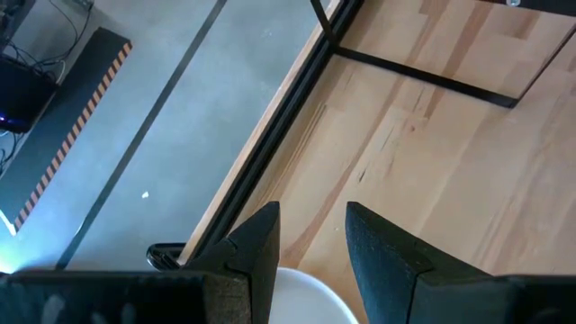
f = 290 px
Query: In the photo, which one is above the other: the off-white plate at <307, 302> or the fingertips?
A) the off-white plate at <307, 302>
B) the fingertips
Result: B
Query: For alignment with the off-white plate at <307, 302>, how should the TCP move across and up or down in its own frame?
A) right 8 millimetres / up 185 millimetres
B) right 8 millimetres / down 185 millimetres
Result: B
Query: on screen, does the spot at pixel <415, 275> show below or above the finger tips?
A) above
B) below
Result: B
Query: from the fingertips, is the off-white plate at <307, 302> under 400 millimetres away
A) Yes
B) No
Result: A
